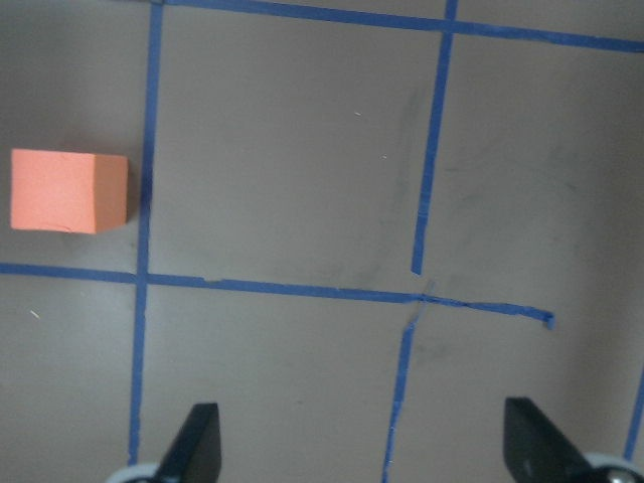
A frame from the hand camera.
Estimate depth: the spot at pixel (543, 187). In inches, please. Roughly is fine. Approx. 17 inches
Estimate the distance between the camera and the spot at pixel (164, 422). In inches, please. Roughly is fine. Approx. 18 inches
the depth at the spot at pixel (9, 185)? In inches, please. Roughly is fine. Approx. 16 inches
How far away from the viewer does the spot at pixel (471, 337) sit? In inches, please. Roughly is fine. Approx. 17 inches
How far away does the spot at pixel (319, 329) sit from the point where this was shot? In inches, please. Roughly is fine. Approx. 17 inches
Q: distance between the spot at pixel (176, 89) and the spot at pixel (543, 187)? In inches, please. Roughly is fine. Approx. 13 inches
Quick one: depth of the spot at pixel (176, 89)? In inches, please. Roughly is fine. Approx. 16 inches
